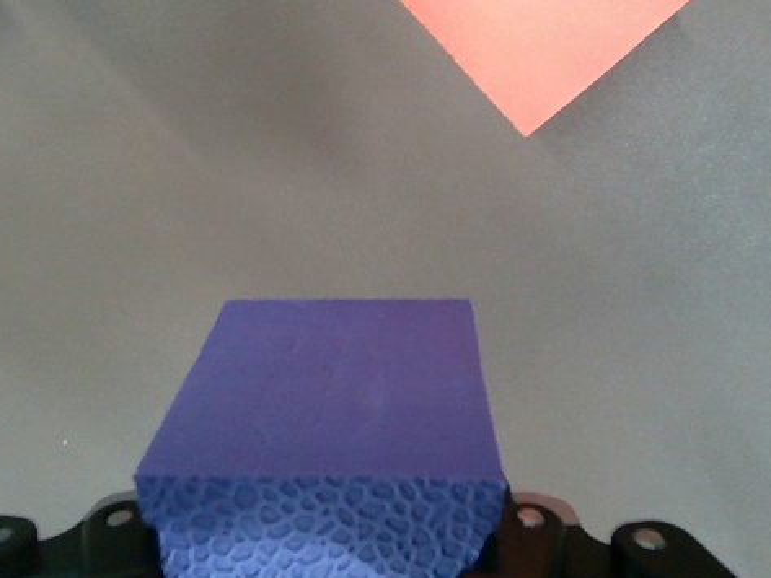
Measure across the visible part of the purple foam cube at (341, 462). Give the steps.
Actual size ≈ 5.8 cm
Endpoints: (140, 462), (499, 462)
Size in pixels = 499 - 140 = 359 px
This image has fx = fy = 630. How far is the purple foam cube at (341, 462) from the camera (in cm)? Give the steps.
Depth = focal length * actual size / size in pixels = 630 * 5.8 / 359 = 10.2 cm
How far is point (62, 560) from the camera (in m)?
0.108
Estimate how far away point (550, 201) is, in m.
0.268
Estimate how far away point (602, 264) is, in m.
0.280
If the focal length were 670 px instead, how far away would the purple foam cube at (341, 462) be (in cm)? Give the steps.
Depth = focal length * actual size / size in pixels = 670 * 5.8 / 359 = 10.8 cm
